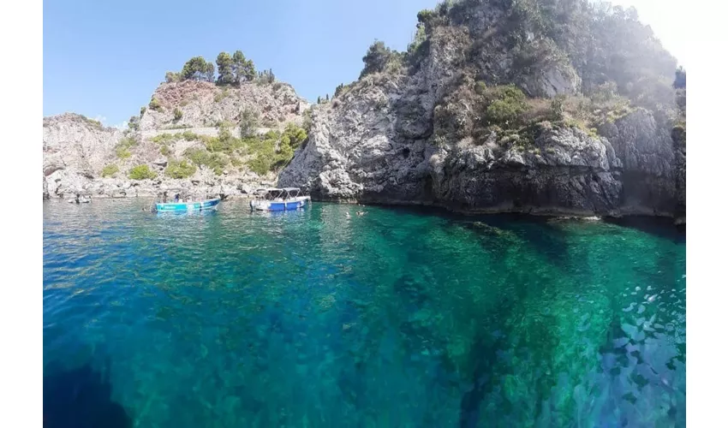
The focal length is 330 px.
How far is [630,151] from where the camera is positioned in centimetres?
2698

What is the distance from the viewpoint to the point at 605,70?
114 feet

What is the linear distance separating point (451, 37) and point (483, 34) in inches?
142

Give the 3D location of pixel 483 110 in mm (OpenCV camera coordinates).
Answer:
(12188, -10528, 33438)

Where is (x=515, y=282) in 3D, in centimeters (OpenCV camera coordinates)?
(678, 309, 1470)

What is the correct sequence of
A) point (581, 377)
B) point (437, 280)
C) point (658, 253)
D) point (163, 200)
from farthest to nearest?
point (163, 200), point (658, 253), point (437, 280), point (581, 377)

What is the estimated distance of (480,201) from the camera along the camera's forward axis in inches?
1298

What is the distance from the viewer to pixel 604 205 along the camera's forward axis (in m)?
28.2

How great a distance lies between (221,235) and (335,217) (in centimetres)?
1216

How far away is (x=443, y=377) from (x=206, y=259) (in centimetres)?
1497

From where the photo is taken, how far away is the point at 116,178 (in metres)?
64.0

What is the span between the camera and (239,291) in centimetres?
1405

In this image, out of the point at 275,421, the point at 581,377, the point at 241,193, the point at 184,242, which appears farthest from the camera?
the point at 241,193

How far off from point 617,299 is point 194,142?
80.7 metres

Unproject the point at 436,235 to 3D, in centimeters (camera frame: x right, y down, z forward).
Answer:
(537, 162, 2431)

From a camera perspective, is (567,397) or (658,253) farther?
(658,253)

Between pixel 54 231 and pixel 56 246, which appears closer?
pixel 56 246

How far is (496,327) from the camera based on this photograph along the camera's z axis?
10.9 m

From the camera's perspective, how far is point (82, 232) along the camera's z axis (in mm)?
25969

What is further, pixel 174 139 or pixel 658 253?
pixel 174 139

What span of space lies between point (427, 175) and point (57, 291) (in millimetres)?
36002

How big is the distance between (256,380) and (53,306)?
33.1ft

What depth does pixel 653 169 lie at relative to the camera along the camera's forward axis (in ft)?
85.7
